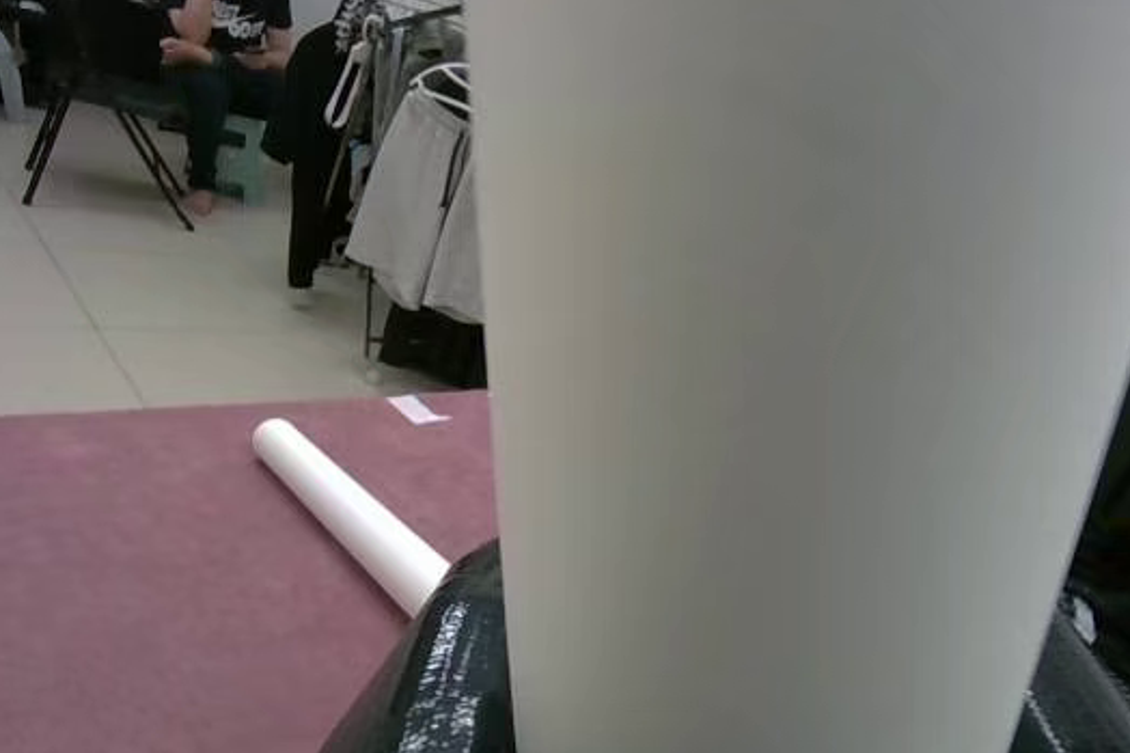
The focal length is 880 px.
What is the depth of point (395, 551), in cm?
43.6
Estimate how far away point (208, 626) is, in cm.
38.8
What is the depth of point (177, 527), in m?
0.445
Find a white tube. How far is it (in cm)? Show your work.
Position in the image: (393, 553)
Edge pixels: (329, 528), (365, 491)
Apparent span = sqrt((365 - 329)^2 + (528 - 491)^2) = 52 px
Actual span ≈ 2.7 cm
Distance from the camera = focal length * actual span / apparent span = 880 * 2.7 / 52 = 45.7 cm
